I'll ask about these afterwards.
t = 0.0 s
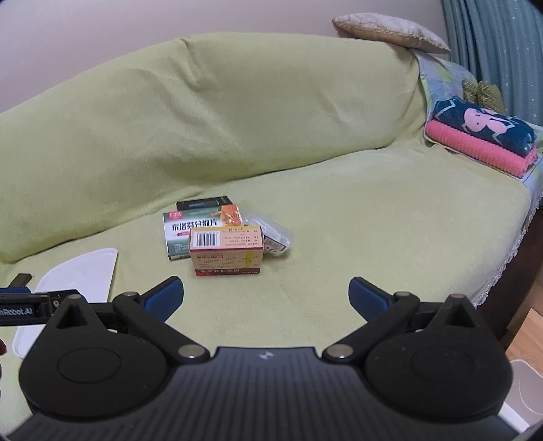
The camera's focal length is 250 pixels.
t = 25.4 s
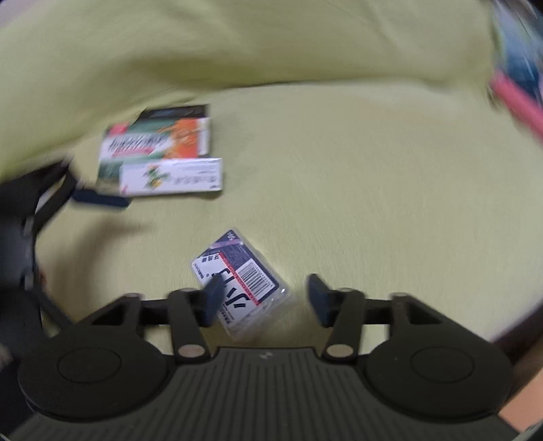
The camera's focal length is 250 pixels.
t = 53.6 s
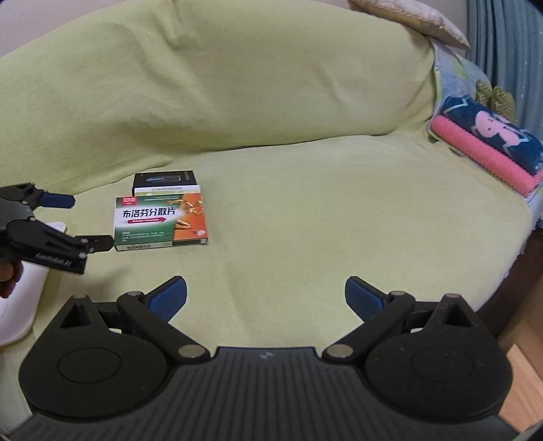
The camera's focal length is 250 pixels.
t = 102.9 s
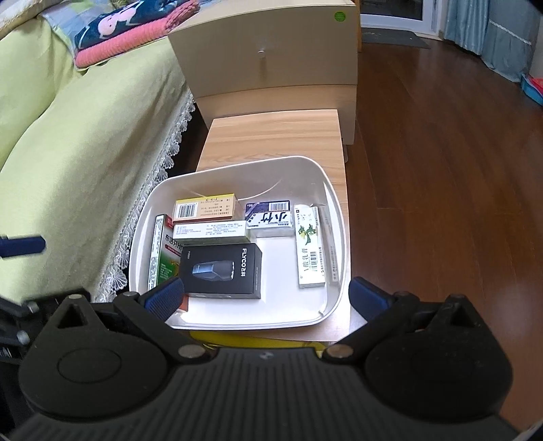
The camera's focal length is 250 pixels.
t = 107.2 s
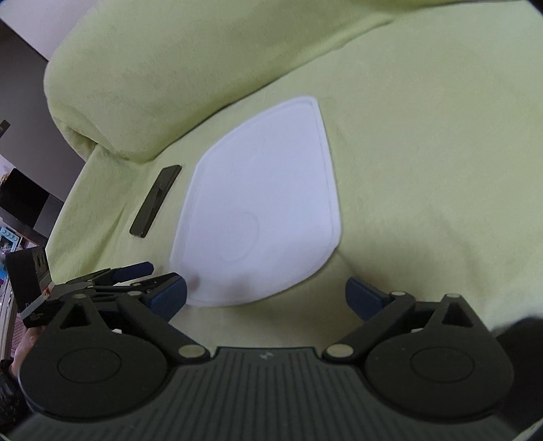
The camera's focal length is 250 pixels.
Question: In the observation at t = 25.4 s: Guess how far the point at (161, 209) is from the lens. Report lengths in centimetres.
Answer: 26.5 centimetres

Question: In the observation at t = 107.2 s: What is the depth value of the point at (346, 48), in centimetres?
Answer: 35.1 centimetres

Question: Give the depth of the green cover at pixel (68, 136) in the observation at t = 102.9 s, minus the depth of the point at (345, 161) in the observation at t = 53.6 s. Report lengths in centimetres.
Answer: -18.0 centimetres

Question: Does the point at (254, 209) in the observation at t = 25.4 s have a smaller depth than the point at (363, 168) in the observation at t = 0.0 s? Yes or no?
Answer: Yes

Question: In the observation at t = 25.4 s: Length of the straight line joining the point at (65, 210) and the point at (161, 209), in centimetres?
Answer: 16.1 centimetres

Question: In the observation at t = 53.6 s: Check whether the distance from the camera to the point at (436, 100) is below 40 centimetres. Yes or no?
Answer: No

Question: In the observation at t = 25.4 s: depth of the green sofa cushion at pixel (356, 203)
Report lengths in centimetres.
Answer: 25.4 centimetres

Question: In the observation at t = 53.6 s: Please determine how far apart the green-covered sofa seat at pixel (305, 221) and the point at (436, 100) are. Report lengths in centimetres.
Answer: 86.4 centimetres

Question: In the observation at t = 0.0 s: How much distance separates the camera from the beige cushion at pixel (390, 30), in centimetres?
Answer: 70.3 centimetres

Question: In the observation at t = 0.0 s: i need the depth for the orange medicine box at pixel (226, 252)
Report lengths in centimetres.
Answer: 34.7 centimetres

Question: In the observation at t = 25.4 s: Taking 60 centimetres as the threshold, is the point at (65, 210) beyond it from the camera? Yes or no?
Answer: No

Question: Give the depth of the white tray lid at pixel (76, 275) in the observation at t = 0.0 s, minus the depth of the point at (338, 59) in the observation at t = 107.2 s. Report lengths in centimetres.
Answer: 5.2 centimetres

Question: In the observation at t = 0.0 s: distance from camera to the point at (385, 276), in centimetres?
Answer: 34.3 centimetres

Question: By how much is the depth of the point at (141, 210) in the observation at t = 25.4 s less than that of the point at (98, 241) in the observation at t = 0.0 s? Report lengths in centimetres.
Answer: 26.8 centimetres

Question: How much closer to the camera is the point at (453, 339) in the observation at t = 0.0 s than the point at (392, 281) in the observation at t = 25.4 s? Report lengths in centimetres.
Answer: 14.3 centimetres

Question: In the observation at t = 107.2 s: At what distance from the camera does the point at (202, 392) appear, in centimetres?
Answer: 4.2 centimetres

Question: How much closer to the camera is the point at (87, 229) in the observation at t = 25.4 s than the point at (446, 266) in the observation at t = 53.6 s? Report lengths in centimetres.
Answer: 8.3 centimetres

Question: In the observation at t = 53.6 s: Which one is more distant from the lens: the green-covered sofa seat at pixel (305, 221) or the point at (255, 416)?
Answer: The green-covered sofa seat at pixel (305, 221)

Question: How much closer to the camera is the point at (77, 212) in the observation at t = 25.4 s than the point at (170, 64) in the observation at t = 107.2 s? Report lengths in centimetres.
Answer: 13.2 centimetres

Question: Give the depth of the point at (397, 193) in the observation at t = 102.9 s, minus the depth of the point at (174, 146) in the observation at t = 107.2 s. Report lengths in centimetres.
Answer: 10.3 centimetres

